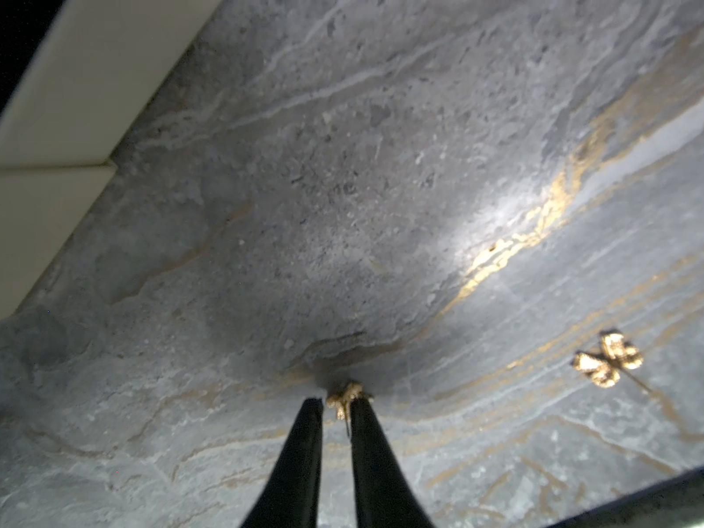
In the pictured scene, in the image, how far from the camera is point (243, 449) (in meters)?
0.121

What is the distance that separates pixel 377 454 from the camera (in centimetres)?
7.2

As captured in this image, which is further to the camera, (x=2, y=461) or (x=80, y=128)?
(x=2, y=461)

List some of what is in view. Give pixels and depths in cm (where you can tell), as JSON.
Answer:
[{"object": "gold earring", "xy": [344, 398]}, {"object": "marble tabletop", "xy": [378, 183], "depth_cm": 8.4}]

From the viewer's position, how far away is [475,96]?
0.075 m

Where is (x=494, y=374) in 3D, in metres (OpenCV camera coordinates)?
(0.046, 0.033, 0.100)

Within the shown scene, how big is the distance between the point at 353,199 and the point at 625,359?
9.3 centimetres

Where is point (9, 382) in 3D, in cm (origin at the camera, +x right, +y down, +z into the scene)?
(-15.0, 4.9, 12.3)

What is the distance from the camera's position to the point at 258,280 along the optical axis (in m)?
0.097

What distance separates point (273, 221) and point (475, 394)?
85 millimetres

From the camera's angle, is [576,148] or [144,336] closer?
[576,148]

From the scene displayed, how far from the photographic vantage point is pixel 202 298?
0.101m

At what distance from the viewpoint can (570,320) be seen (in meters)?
0.092

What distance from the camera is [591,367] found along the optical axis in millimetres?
95

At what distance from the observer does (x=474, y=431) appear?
107 millimetres

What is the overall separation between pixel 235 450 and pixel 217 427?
0.012 meters

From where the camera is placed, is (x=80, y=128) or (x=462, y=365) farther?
(x=462, y=365)

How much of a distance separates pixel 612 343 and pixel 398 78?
9.5 cm
